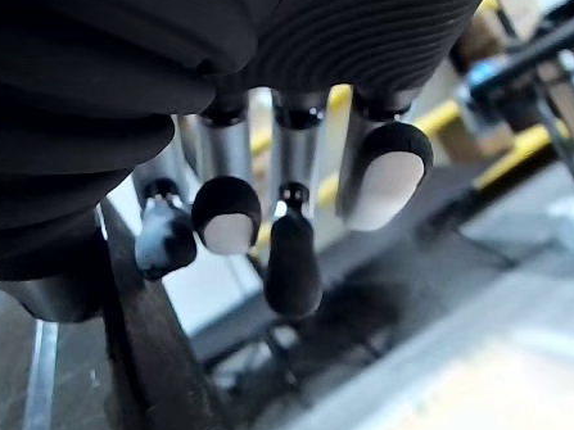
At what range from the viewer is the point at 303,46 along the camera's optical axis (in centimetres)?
7.7

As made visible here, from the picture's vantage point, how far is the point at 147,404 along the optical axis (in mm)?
76

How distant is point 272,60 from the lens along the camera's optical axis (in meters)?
0.081

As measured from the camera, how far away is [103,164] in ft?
0.191

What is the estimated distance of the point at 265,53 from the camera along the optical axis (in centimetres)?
7.8

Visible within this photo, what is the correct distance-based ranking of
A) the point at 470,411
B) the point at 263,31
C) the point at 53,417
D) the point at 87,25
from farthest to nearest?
1. the point at 470,411
2. the point at 53,417
3. the point at 263,31
4. the point at 87,25

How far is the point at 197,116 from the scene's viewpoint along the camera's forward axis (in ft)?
0.358

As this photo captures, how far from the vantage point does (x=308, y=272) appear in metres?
0.117

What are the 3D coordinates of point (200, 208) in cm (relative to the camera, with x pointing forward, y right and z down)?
(10.8, -2.4, -0.2)

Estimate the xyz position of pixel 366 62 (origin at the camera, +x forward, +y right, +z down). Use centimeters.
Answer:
(8.6, 1.6, -3.2)

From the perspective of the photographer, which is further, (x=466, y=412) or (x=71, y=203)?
(x=466, y=412)

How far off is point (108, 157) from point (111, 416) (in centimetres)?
6.3

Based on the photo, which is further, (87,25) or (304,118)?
(304,118)

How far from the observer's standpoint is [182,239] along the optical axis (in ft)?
0.327

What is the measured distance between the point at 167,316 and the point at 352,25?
76mm

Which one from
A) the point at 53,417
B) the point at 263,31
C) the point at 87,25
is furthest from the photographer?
the point at 53,417

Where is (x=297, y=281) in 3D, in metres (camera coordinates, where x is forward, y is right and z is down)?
(0.114, 0.003, 0.020)

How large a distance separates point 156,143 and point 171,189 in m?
0.054

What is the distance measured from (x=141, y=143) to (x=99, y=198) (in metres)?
0.014

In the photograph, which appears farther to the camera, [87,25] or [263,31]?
[263,31]

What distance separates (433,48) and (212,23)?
0.052 m

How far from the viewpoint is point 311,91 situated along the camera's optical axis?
0.096 meters
